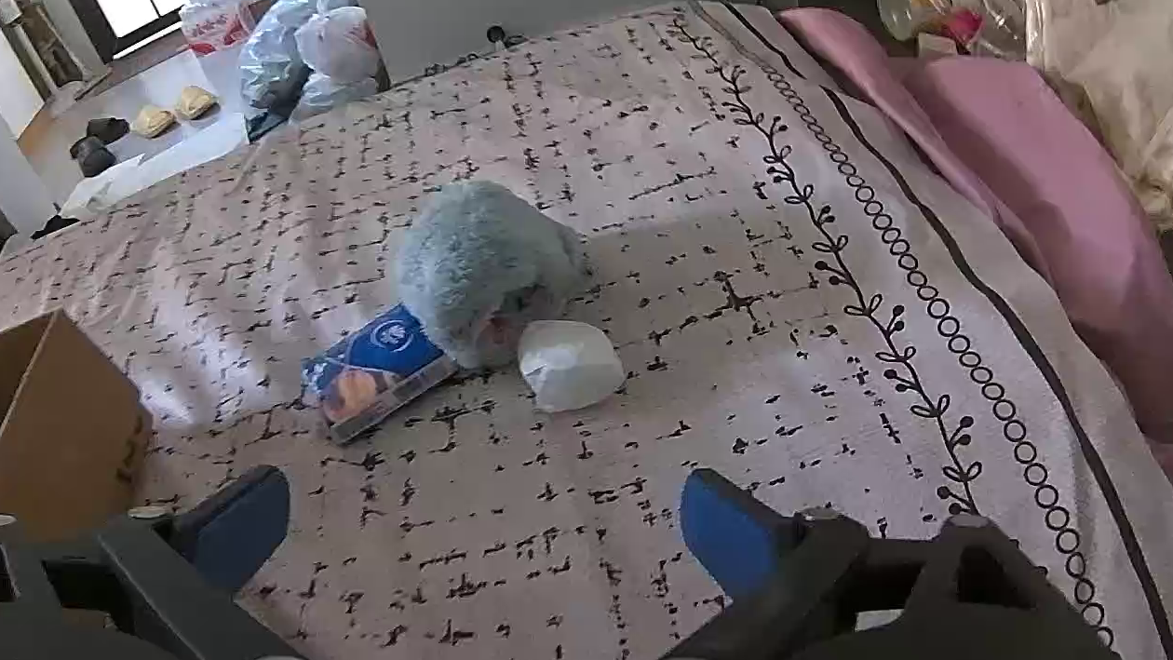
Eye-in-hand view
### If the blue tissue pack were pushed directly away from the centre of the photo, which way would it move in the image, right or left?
left

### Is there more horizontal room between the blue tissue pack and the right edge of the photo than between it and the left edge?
yes

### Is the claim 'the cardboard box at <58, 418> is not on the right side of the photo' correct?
yes

